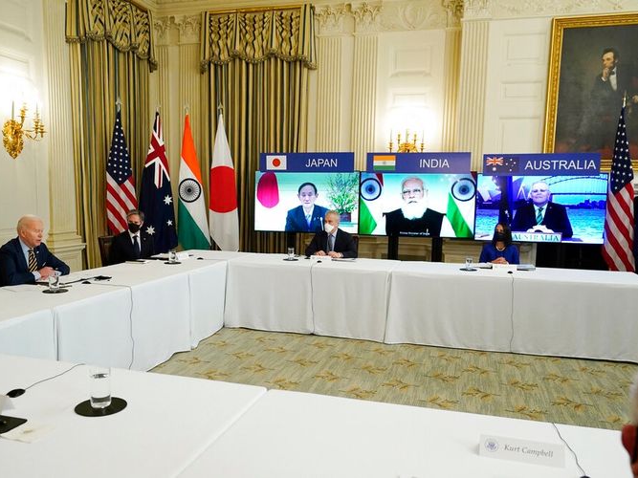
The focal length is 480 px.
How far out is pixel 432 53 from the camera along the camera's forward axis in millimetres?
6525

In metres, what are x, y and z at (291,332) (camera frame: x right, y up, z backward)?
(-0.26, -0.89, -4.58)

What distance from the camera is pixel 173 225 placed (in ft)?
22.0

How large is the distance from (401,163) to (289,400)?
5.02 m

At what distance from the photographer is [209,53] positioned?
7.23 metres

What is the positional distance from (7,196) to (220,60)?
3.56 metres

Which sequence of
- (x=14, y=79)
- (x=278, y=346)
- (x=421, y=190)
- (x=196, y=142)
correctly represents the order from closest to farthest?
(x=278, y=346), (x=14, y=79), (x=421, y=190), (x=196, y=142)

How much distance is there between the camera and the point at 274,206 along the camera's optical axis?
6.63 metres

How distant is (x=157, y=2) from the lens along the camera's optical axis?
7428 millimetres

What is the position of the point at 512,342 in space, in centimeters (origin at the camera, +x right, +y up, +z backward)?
(163, -87, -405)

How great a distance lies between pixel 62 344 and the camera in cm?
272

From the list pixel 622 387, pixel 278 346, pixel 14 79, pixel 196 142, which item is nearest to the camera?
pixel 622 387

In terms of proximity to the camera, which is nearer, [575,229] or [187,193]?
[575,229]

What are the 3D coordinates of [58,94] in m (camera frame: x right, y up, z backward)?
(-3.05, 1.70, -5.67)

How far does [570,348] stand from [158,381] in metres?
3.48

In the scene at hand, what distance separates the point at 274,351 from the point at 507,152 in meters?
4.18

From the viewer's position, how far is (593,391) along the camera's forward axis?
3.33m

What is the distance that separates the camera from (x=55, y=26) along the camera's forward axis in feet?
18.3

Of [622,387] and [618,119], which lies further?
[618,119]

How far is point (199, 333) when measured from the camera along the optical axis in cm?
422

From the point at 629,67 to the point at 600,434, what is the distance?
6020mm

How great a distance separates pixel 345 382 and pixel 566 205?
3.86 meters

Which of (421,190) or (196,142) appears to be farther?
(196,142)
